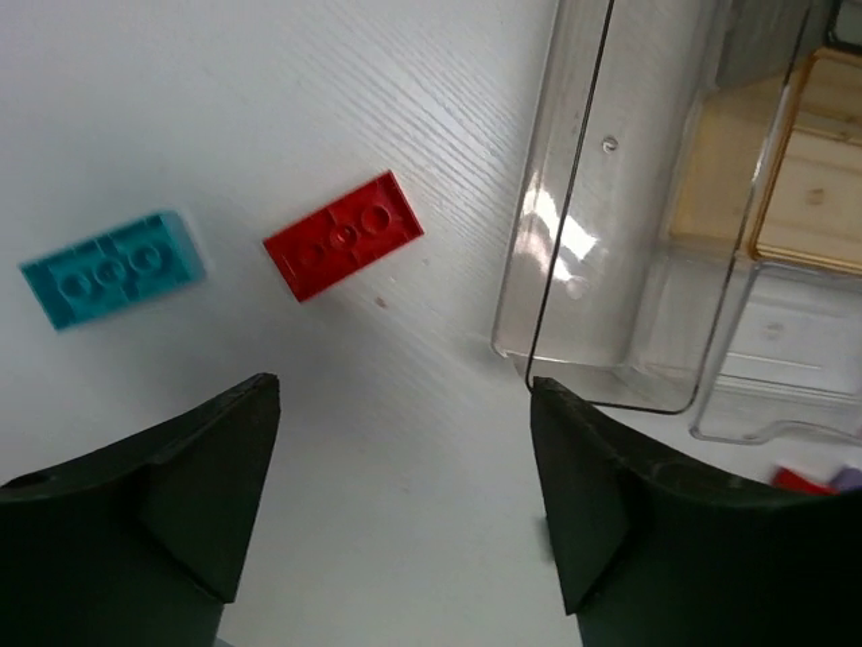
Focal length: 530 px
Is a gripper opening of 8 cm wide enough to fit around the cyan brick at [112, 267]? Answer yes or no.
yes
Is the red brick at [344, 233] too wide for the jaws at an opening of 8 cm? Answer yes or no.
no
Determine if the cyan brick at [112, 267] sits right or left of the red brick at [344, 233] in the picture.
left
